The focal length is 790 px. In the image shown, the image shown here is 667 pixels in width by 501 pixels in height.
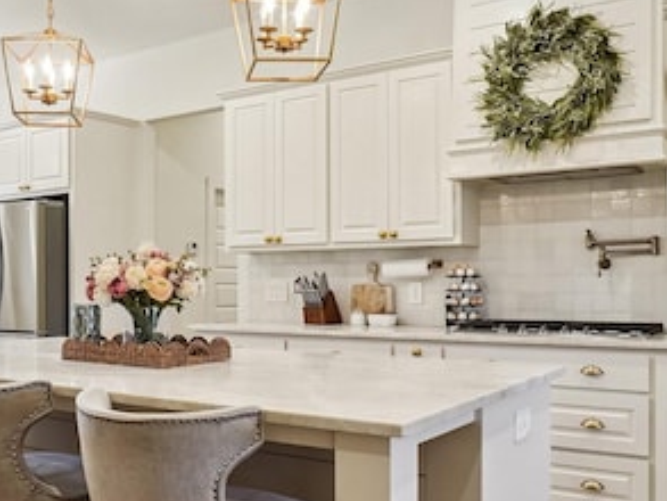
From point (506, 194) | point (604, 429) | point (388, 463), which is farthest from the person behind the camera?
point (506, 194)

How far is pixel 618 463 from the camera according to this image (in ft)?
11.9

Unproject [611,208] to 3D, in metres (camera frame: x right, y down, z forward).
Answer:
(1.39, -0.21, 4.25)

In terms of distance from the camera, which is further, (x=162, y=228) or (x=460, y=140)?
(x=162, y=228)

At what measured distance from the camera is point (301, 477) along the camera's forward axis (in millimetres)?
2246

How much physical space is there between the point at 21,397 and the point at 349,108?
3.13 m

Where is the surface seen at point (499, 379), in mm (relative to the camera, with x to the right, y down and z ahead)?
(450, 358, 2237)

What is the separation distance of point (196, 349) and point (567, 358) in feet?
6.09

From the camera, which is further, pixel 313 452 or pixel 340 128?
pixel 340 128

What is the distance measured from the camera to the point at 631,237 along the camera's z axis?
13.7ft

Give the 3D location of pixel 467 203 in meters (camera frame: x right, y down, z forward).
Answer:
(0.72, -0.25, 4.46)

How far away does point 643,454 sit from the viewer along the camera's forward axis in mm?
3557

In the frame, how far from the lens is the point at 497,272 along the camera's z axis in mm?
4525

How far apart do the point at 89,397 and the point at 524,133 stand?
112 inches

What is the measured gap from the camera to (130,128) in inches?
237

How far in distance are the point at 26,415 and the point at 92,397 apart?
288mm

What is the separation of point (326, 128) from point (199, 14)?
1.29 meters

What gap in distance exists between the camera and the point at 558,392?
12.2 ft

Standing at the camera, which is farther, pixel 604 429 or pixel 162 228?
pixel 162 228

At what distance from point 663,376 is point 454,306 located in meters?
1.22

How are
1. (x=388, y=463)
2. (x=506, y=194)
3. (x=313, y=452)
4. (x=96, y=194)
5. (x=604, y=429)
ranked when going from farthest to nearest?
(x=96, y=194), (x=506, y=194), (x=604, y=429), (x=313, y=452), (x=388, y=463)

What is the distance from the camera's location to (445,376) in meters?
2.29

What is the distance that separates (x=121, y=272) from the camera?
254cm
